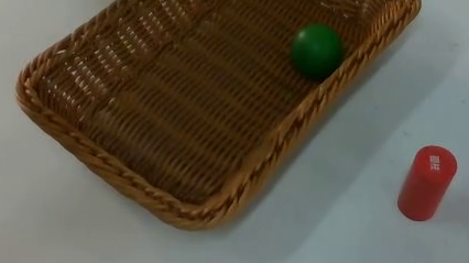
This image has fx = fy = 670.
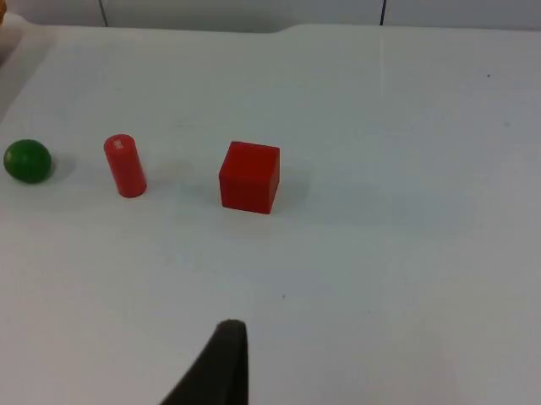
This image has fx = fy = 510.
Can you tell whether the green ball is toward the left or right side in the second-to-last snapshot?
Right.
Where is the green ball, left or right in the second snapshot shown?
Left.
